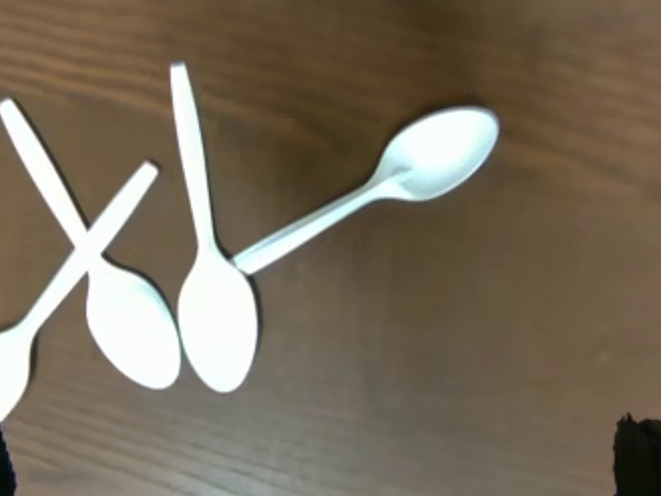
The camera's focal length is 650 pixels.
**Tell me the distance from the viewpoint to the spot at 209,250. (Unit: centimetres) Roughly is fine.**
32 centimetres or so.

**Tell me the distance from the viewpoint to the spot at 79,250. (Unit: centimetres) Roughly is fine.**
32 centimetres or so.

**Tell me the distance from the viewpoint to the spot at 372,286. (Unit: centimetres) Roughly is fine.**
32 centimetres or so.

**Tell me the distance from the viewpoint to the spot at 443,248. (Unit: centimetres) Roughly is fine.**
33 centimetres or so.

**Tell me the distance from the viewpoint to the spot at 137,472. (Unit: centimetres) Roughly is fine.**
31 centimetres or so.

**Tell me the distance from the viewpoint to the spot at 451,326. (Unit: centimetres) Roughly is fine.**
32 centimetres or so.

